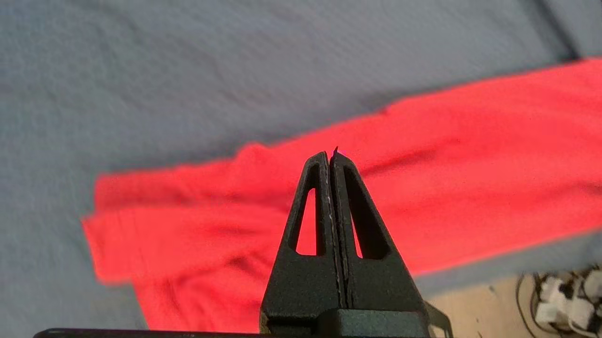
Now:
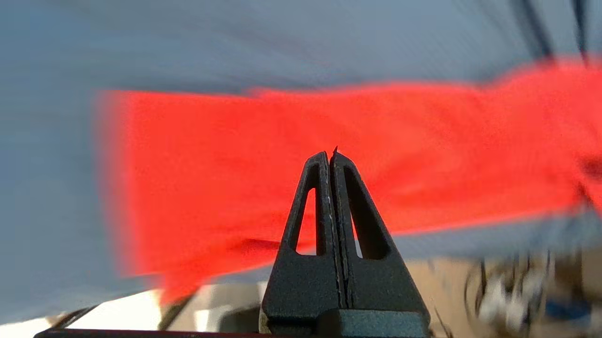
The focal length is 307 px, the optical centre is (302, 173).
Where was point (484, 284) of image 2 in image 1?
[538, 281]
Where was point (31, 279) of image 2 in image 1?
out of view
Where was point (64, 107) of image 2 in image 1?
[61, 199]
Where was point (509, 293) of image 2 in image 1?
[569, 290]
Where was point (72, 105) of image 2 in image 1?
[67, 196]
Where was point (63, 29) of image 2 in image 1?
[51, 126]
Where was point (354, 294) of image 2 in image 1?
on the gripper
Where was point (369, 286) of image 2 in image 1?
on the gripper
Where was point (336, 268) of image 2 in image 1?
on the gripper
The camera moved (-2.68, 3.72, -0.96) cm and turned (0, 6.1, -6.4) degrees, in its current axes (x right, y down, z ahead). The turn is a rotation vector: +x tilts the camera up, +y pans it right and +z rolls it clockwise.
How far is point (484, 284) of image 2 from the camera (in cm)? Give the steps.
Same point in image 1: (538, 281)
Lens distortion: small
With the camera's turn undone = (538, 281) rotated by (0, -6.1, 6.4) degrees = (478, 296)
Shift in y = 296 − 284 = 12 px
Pixels from centre = 296 − 173 = 123 px
Depth = (focal length × move down − pixels from centre × move ahead) ÷ shift = (307 × 3.72 − 123 × (-0.96)) ÷ 12 = (1142.04 − (-118.08)) ÷ 12 = 1260.12 ÷ 12 = 105.0 cm
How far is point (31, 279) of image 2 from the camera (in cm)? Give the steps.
Same point in image 1: out of view, so can't triangulate
Estimated depth ≈ 19.2 cm
